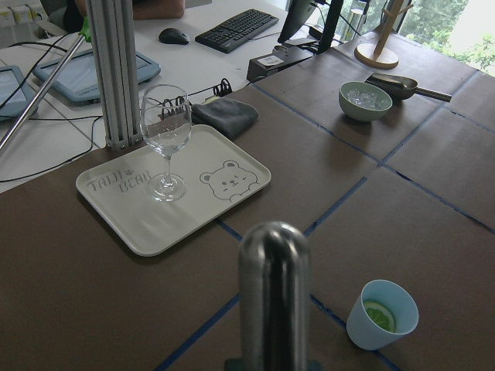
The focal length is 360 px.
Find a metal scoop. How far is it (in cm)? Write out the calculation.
Pixel: (401, 88)
Edges: (366, 82), (451, 96)
Apparent span = √((451 − 366)² + (96 − 82)²) = 86 px
Physical span ≈ 25.7 cm
Distance from the camera = focal length × physical span ÷ apparent span = 360 × 25.7 ÷ 86 = 107.6 cm
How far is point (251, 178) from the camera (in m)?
0.708
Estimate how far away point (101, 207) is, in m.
0.604
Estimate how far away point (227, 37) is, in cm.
136.1
